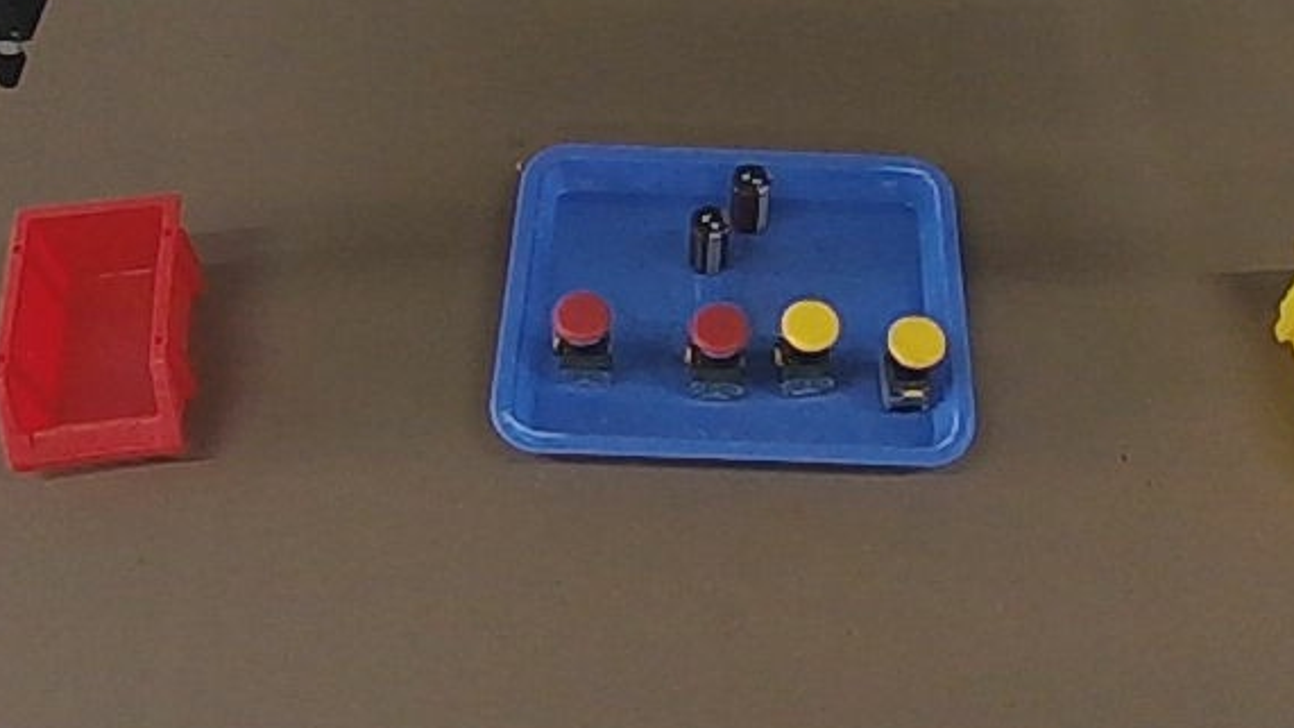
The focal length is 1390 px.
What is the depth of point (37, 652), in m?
0.878
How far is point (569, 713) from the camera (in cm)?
86.1
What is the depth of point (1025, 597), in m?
0.912
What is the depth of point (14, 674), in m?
0.868
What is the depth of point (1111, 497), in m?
0.953
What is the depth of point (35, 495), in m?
0.939
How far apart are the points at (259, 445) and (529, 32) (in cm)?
42.3
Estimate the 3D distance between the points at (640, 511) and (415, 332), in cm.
21.8
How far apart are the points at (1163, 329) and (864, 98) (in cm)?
30.4
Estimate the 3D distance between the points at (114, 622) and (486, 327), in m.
0.308
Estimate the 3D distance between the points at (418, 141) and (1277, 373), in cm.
67.7
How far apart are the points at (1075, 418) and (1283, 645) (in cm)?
19.6
